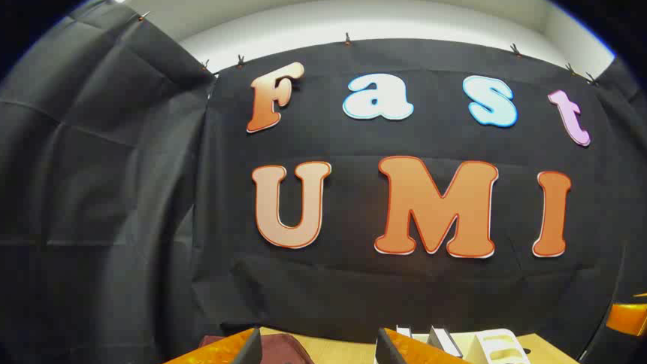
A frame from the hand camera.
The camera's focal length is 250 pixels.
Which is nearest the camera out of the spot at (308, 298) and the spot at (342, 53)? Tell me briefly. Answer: the spot at (308, 298)
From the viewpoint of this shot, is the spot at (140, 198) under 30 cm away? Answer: No.
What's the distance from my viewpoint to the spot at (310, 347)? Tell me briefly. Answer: The depth is 48.9 cm.
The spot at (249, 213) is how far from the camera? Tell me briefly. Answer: 70.4 cm or so.
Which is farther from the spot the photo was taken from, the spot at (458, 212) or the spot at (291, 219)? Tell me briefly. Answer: The spot at (291, 219) sits farther back.
